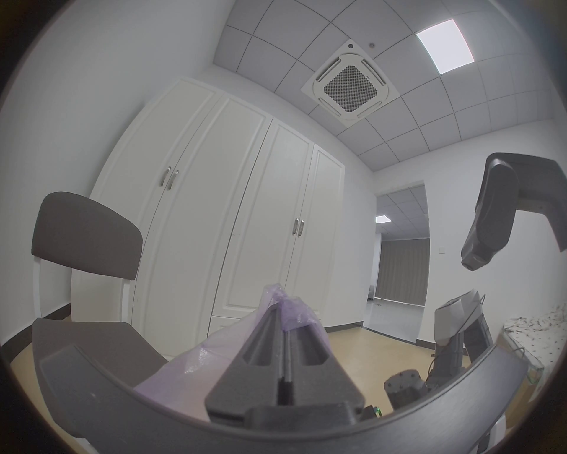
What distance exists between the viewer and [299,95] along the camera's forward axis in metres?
1.671

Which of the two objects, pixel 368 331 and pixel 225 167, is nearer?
pixel 225 167

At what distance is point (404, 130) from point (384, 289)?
6.025 metres

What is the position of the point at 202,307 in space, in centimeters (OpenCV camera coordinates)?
(-40.8, 39.8, 66.1)

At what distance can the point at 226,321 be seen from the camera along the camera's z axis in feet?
2.309

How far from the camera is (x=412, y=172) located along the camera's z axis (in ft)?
6.519

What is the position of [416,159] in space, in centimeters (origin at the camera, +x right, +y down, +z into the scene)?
(225.4, -116.6, 193.8)

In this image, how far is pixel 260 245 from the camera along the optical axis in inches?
33.64

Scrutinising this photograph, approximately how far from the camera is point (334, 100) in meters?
1.576

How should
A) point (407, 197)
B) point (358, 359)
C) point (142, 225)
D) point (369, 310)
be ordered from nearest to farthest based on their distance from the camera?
point (142, 225) < point (358, 359) < point (407, 197) < point (369, 310)

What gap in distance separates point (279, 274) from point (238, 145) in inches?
32.07

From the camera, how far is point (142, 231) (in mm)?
558

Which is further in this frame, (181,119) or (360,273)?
(360,273)

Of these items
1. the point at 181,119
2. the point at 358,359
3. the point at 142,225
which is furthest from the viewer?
the point at 358,359

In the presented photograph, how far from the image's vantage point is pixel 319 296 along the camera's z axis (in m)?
1.044

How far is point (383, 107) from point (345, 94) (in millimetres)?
536

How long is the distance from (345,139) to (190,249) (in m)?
2.655

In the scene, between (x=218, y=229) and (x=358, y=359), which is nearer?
(x=218, y=229)

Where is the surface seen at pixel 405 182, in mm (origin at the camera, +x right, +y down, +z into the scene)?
(2077, -780, 2122)

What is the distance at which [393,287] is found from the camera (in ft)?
16.857

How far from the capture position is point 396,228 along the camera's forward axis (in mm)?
4976

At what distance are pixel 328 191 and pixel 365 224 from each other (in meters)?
1.580

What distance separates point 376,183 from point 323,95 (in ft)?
6.314
